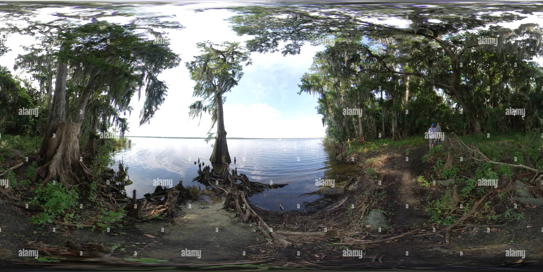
the tree root at x=389, y=238 depth: 2.6 metres
